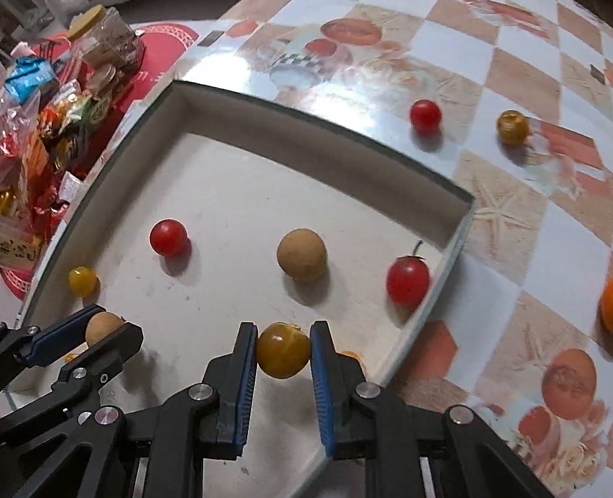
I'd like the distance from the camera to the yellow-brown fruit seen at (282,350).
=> Approximately 11.1cm.
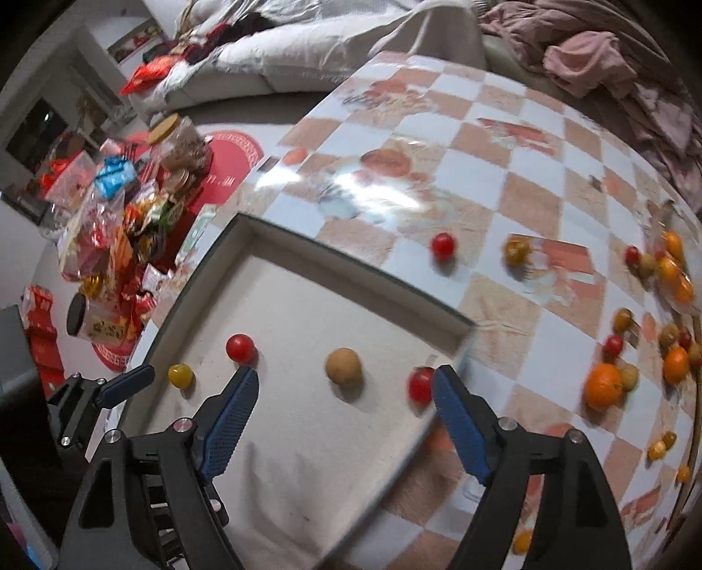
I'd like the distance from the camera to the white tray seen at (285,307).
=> Approximately 21.0cm.
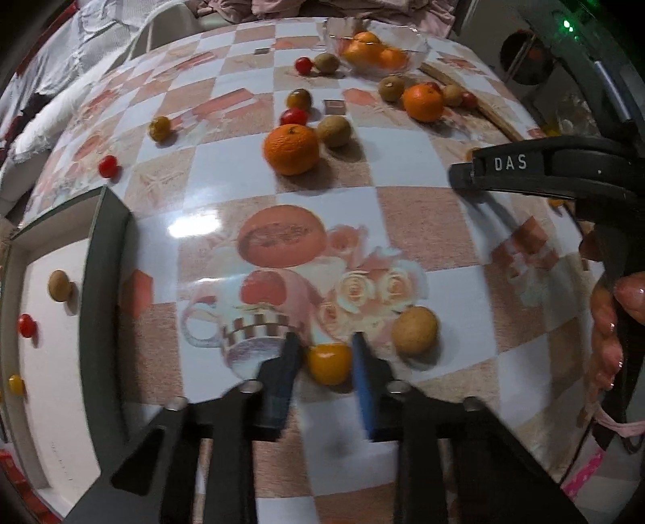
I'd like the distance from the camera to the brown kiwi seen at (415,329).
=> Approximately 11.2cm.
